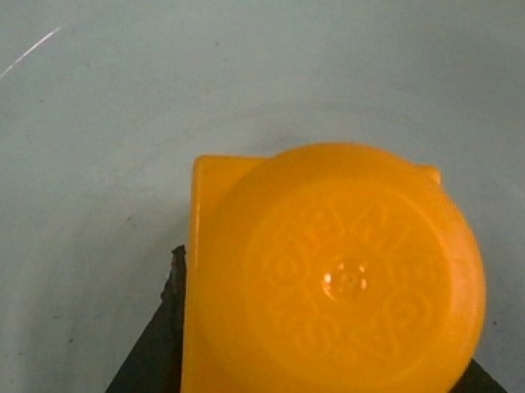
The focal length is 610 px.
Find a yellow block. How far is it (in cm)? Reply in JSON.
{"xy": [335, 323], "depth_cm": 6.1}
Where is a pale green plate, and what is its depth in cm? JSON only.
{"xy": [6, 188], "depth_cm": 11.0}
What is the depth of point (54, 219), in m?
0.109
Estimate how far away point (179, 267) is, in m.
0.098
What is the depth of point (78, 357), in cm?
10.6
